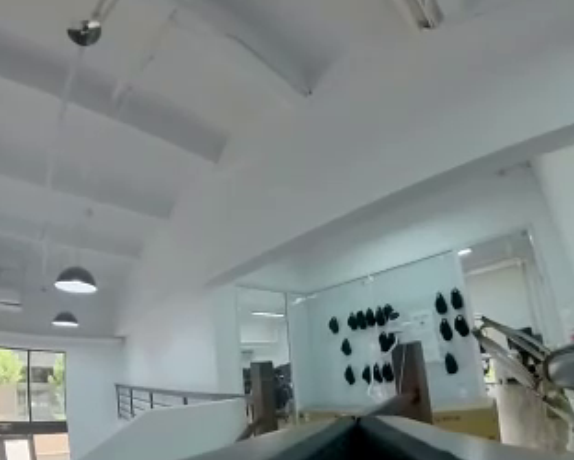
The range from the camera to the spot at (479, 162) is 1.24 metres.
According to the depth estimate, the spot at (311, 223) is 1.96 metres from the camera.
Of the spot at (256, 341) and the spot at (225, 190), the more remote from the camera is the spot at (256, 341).
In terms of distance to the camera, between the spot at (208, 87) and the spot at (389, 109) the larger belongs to the spot at (208, 87).
